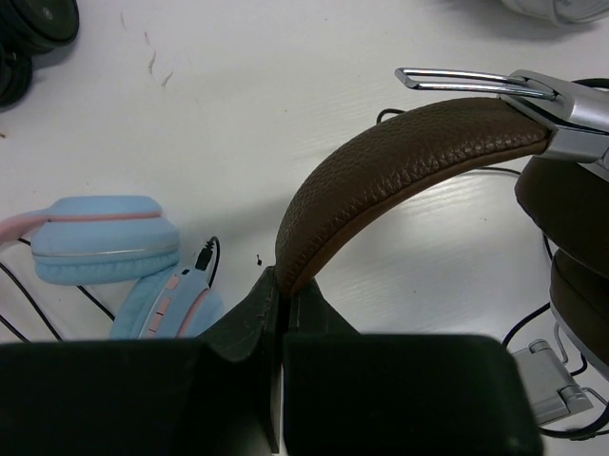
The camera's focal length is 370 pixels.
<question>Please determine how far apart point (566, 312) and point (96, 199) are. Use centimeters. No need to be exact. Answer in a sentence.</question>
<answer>The actual distance between point (566, 312) and point (96, 199) is close to 26cm.</answer>
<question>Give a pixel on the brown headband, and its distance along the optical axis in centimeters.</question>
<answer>(400, 153), 9cm</answer>
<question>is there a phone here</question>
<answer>No.</answer>
